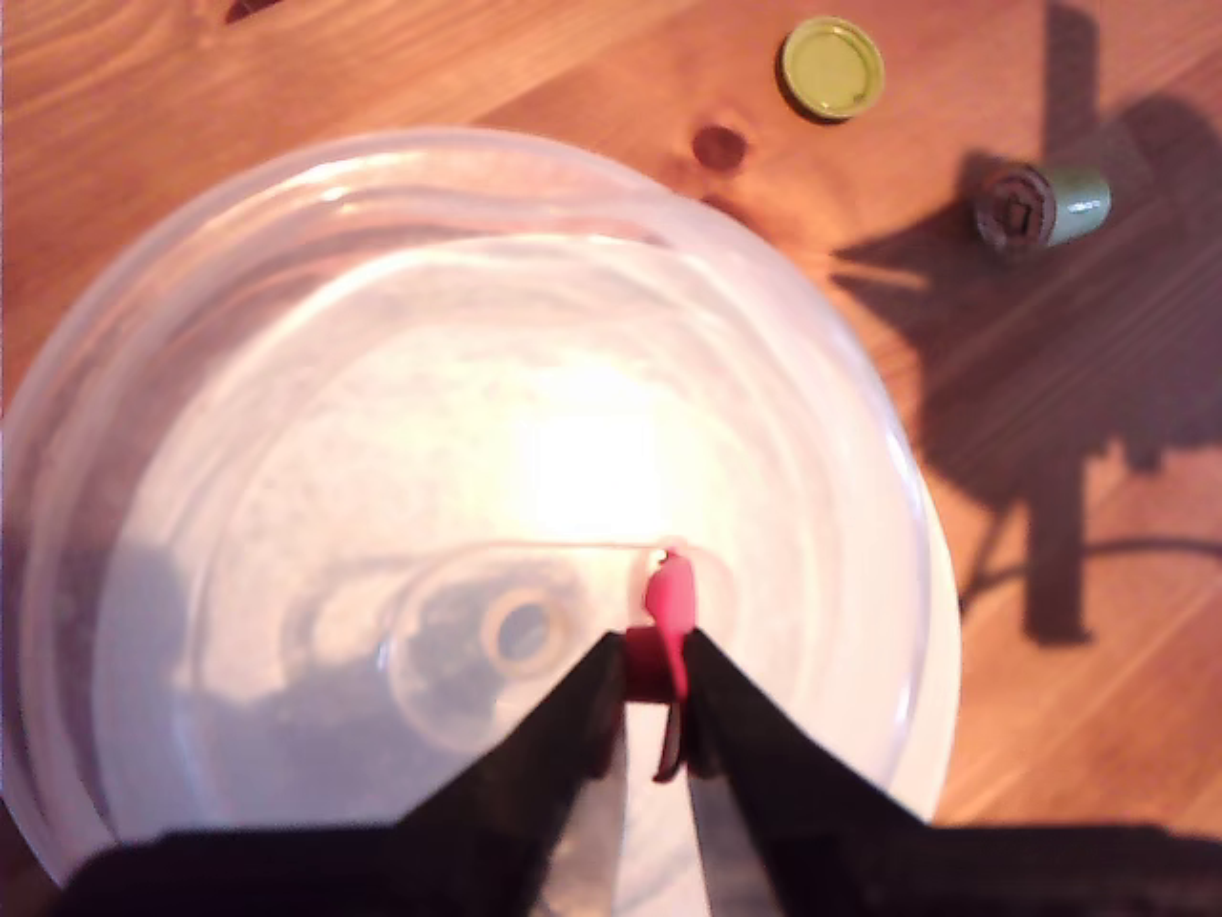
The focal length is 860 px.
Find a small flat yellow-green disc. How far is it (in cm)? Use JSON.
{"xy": [831, 65], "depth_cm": 25.1}
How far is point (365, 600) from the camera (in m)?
0.19
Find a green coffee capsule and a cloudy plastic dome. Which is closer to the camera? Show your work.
Green coffee capsule: pixel (1041, 203), depth ~ 24.2 cm
Cloudy plastic dome: pixel (480, 480), depth ~ 19.2 cm
Compare the depths: 19.2 < 24.2
Closer: cloudy plastic dome
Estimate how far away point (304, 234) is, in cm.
17.5
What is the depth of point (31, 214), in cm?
19.3
